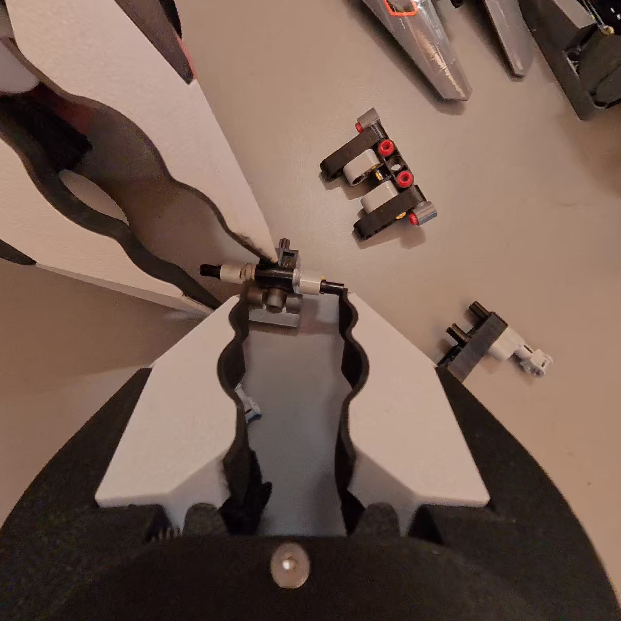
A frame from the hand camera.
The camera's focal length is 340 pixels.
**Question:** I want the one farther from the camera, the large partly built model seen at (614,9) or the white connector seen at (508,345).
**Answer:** large partly built model

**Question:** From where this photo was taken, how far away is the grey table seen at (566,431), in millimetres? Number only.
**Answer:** 144

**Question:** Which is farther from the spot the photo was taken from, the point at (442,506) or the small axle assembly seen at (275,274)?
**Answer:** small axle assembly seen at (275,274)

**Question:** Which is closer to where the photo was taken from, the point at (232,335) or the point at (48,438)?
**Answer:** point at (232,335)

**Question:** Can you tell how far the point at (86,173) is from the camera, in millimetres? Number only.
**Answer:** 172

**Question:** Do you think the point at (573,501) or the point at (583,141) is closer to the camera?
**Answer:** point at (573,501)

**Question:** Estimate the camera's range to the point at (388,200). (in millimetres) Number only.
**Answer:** 152

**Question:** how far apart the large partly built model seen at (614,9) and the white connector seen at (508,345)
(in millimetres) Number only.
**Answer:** 155

